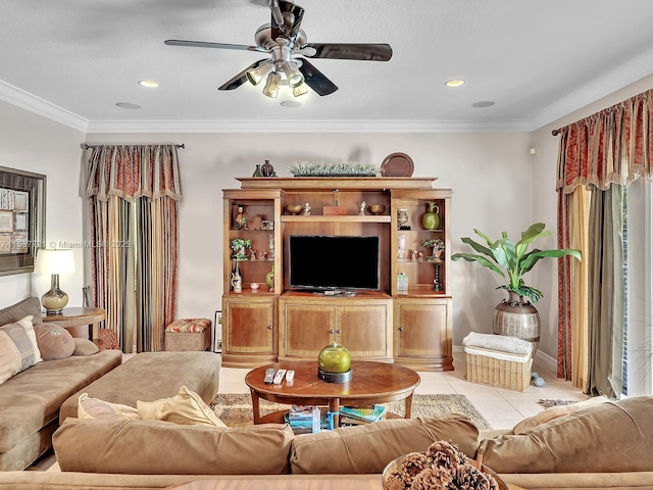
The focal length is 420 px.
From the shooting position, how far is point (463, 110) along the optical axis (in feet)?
15.1

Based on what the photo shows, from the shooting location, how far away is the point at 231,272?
4.92 meters

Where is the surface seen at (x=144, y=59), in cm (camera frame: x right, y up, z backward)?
(-139, 142, -325)

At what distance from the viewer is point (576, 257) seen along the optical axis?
3.97 meters

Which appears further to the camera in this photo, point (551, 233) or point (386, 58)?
point (551, 233)

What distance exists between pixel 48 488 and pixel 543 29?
3.39 metres

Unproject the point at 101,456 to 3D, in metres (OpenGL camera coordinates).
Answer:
(-0.67, -0.63, -1.25)

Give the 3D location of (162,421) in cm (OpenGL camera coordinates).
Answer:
(-58, -62, -149)

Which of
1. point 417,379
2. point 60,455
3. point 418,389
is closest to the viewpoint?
point 60,455

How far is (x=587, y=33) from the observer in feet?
9.18

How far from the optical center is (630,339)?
342cm

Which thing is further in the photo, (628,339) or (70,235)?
(70,235)

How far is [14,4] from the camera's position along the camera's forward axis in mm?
2453

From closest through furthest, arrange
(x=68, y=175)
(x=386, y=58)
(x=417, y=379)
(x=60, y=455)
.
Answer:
(x=60, y=455) < (x=386, y=58) < (x=417, y=379) < (x=68, y=175)

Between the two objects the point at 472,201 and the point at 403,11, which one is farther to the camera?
the point at 472,201

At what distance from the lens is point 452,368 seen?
4.58 metres

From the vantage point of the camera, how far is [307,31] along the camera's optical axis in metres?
2.81

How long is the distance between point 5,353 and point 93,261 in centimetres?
228

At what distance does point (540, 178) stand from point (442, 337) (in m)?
2.16

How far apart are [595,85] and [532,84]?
52 cm

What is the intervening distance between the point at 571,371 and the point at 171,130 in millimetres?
5092

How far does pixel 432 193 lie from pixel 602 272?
1783 mm

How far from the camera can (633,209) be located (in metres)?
3.39
